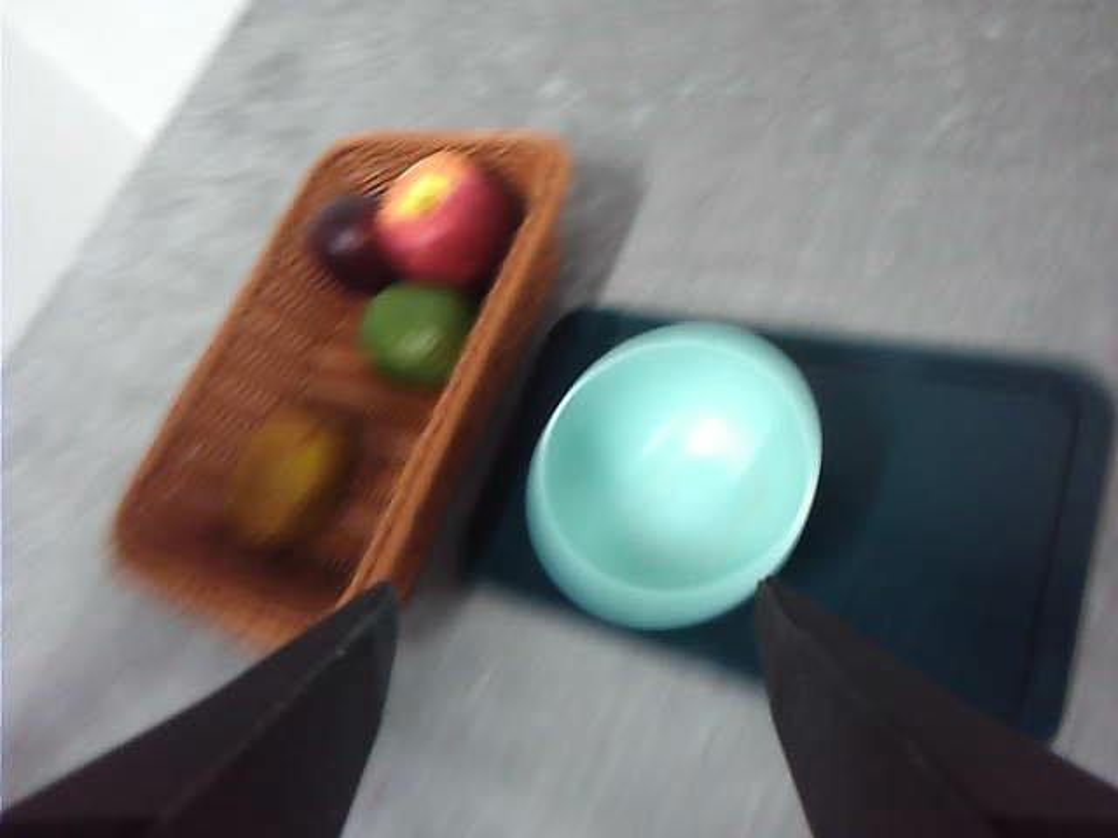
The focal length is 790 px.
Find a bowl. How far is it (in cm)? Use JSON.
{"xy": [673, 475], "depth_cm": 37.8}
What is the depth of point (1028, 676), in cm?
29.0
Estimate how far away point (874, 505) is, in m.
0.341
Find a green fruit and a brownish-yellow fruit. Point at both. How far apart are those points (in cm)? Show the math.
Green fruit: pixel (416, 323), depth ≈ 41.7 cm
Brownish-yellow fruit: pixel (289, 479), depth ≈ 41.5 cm
Offset across the image ≈ 10.6 cm
Depth offset = 41.7 − 41.5 = 0.2 cm
Total distance = √(offset across the image² + depth offset²) = √(10.6² + 0.2²) = 10.6 cm
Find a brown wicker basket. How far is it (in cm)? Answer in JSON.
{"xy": [285, 348], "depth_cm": 49.7}
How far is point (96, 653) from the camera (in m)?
0.492
